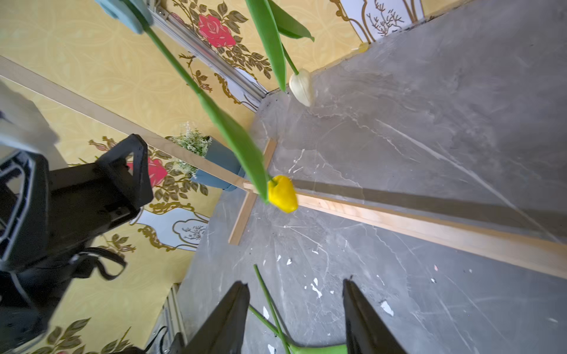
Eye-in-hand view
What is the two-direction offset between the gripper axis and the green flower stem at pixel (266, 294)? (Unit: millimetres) Left 42 mm, then down 239 mm.
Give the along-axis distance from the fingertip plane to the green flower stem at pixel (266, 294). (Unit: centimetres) 16.6 cm.
